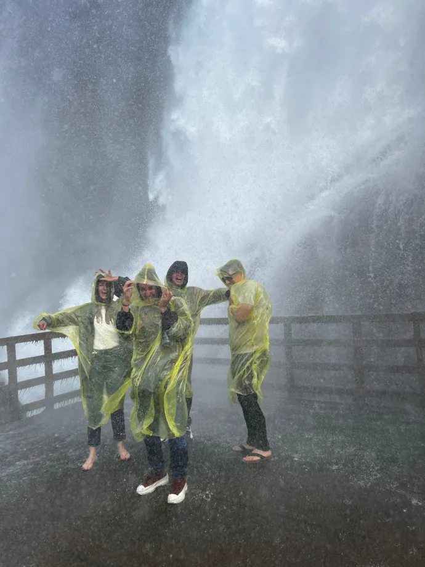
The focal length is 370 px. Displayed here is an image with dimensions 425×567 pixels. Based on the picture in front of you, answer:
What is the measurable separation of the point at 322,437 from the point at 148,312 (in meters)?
2.52

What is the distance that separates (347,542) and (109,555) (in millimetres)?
1442

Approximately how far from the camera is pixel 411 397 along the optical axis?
5270 millimetres

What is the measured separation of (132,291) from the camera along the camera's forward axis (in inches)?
118

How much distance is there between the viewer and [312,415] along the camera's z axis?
16.1 ft

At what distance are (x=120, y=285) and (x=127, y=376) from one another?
0.89 metres

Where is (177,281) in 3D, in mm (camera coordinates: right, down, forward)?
(-344, -15, 3658)

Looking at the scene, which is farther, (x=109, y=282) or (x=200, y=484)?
(x=109, y=282)

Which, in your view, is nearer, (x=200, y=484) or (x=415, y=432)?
(x=200, y=484)

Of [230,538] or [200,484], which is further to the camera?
[200,484]

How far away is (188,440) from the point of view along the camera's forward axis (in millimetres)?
4117

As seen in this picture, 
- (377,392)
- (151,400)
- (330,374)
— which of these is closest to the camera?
(151,400)

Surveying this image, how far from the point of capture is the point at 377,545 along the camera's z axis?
7.27 ft

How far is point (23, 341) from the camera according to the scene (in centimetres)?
560

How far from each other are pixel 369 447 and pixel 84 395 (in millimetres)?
2892

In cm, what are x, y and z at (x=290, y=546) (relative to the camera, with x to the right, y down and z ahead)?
(47, 159, 224)

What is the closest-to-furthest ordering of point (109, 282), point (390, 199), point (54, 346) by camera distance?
point (109, 282) < point (390, 199) < point (54, 346)

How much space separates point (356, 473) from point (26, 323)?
4791 cm

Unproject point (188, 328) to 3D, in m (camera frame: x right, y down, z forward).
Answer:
(-0.19, 0.35, 2.89)

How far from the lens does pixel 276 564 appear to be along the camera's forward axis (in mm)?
2100

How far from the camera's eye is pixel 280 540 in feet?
7.54

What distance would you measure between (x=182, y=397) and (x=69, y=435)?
246 cm

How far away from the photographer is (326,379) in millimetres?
8430
